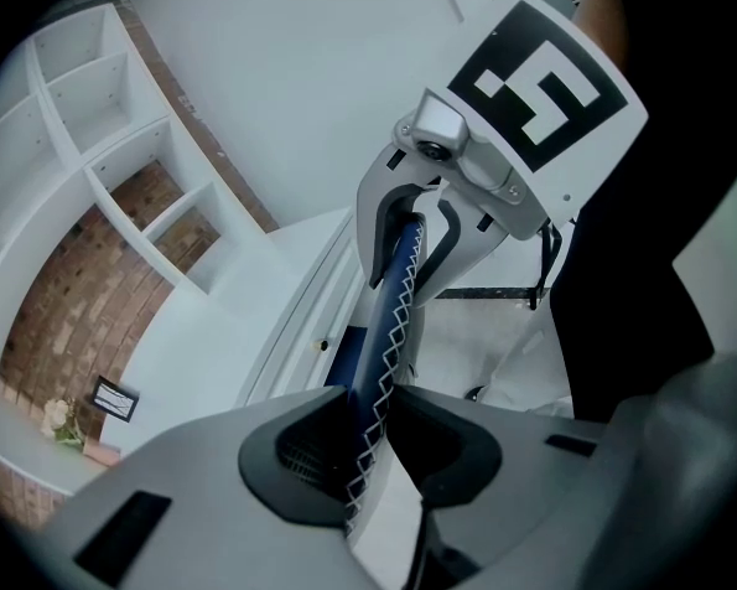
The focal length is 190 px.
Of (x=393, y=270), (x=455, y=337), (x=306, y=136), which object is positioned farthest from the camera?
(x=455, y=337)

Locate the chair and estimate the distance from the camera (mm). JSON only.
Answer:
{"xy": [388, 305], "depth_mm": 115}

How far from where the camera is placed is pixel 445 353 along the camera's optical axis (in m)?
0.859

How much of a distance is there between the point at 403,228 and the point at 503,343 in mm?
918

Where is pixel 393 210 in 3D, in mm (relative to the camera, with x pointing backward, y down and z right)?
(-133, -64, 19)

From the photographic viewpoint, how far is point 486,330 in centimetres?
83.9

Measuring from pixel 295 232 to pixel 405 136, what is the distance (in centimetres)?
45.0

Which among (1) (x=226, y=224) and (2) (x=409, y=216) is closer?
(2) (x=409, y=216)

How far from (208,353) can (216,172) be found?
0.525 meters

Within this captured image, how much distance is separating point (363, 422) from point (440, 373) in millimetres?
868

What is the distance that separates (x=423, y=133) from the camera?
6.5cm

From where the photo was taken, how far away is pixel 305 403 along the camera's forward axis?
0.231 ft

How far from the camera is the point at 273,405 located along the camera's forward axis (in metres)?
0.063

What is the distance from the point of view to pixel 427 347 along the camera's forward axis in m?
0.913

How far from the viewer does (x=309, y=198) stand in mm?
786

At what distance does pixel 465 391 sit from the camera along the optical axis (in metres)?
0.727

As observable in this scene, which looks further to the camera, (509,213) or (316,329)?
(316,329)

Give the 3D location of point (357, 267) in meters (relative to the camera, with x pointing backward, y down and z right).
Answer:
(-0.460, -0.070, -0.028)
